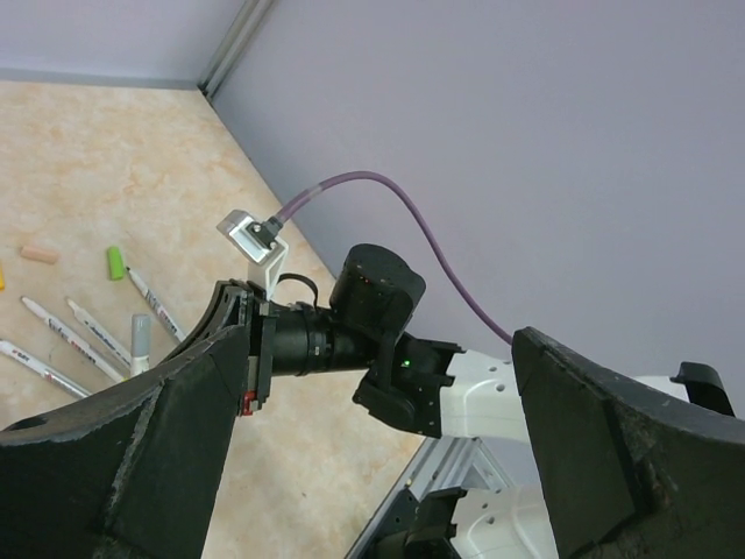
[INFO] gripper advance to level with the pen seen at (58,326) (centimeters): 16.4
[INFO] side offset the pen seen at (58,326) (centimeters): left 31.5
